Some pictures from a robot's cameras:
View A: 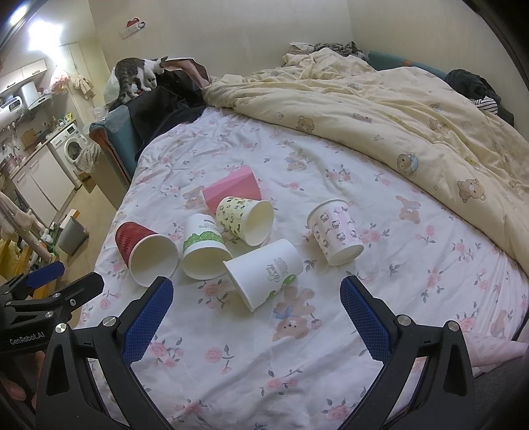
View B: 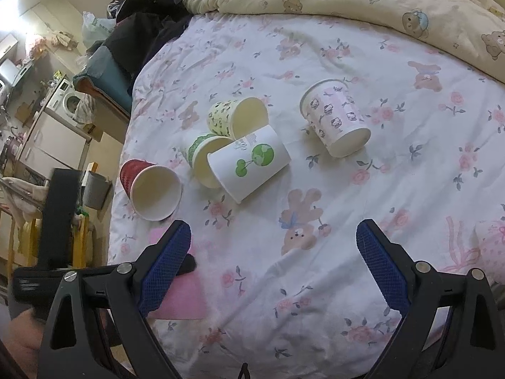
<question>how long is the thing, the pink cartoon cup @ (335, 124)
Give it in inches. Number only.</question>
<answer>3.5</answer>
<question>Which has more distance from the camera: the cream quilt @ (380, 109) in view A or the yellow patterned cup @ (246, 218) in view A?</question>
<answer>cream quilt</answer>
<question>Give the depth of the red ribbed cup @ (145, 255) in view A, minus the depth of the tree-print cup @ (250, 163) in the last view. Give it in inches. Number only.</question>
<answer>2.1</answer>
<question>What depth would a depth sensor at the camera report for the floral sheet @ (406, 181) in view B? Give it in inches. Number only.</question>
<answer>8.0</answer>
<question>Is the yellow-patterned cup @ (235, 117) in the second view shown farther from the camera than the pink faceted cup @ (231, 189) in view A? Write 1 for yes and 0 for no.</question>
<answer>0</answer>
